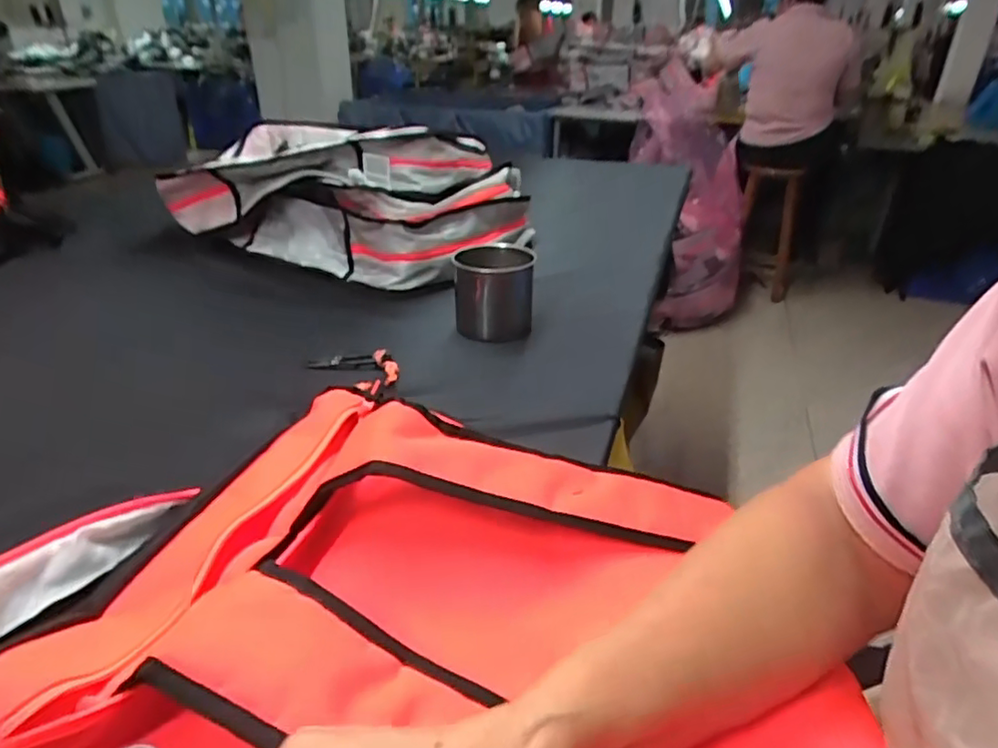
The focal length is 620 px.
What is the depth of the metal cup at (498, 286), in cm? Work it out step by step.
Edge pixels: (495, 243), (495, 342)
Actual size ≈ 12.5 cm
Size in the image = 342 − 243 = 99 px
Depth = focal length × actual size ÷ size in the image = 620 × 12.5 ÷ 99 = 78.3 cm
